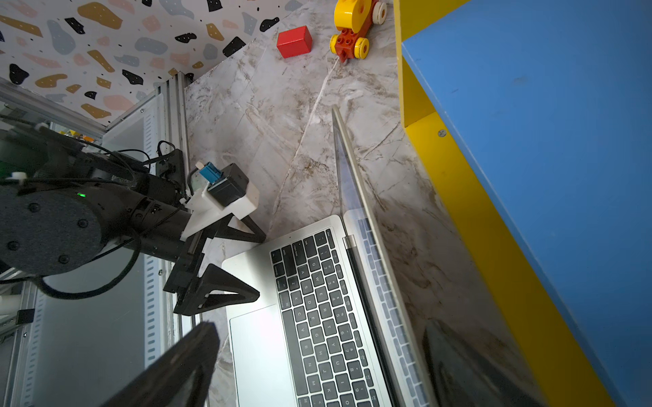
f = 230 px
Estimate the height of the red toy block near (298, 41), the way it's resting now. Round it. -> 0.03 meters
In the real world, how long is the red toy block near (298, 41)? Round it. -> 0.06 meters
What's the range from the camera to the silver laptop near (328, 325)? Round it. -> 0.29 meters
